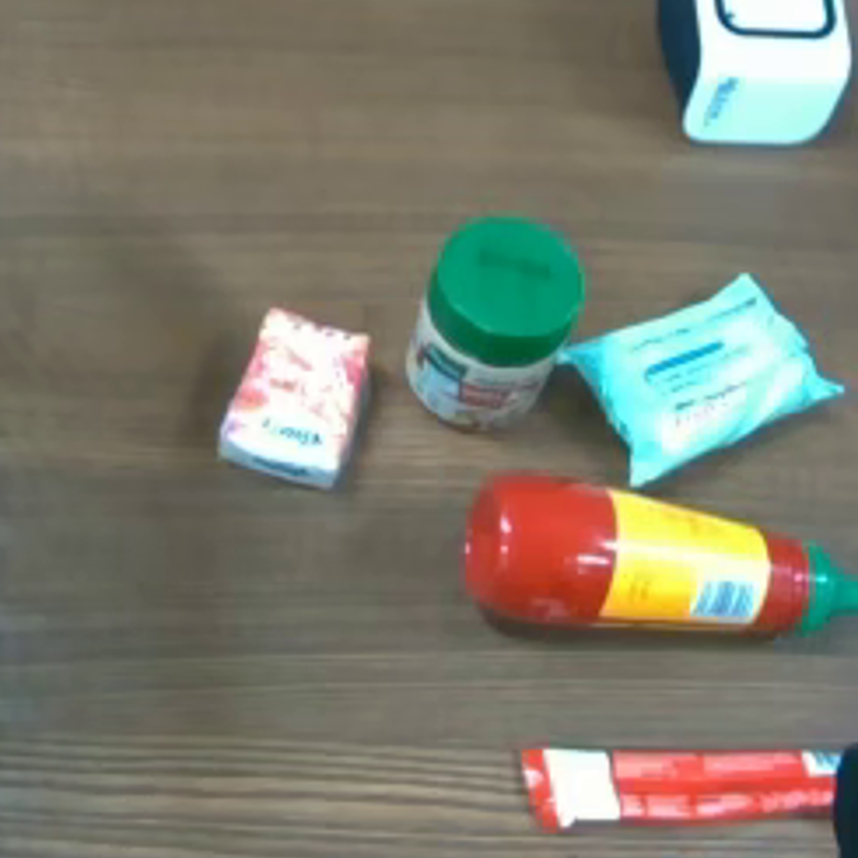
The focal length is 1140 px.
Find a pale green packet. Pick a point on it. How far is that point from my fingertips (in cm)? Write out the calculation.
Where the fingertips would meet: pixel (316, 775), depth ≈ 9.5 cm
Pale green packet: pixel (702, 372), depth ≈ 54.3 cm
Ahead = object depth - fingertip depth = 54.3 - 9.5 = 44.8 cm
Right of the fingertips ≈ 18.0 cm
Down from the fingertips ≈ -3.4 cm
Straight-line distance = √(ahead² + right² + down²) = √(44.8² + 18.0² + (-3.4)²) = 48.4 cm
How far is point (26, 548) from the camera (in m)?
0.494
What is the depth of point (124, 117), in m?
0.636
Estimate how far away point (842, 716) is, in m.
0.488
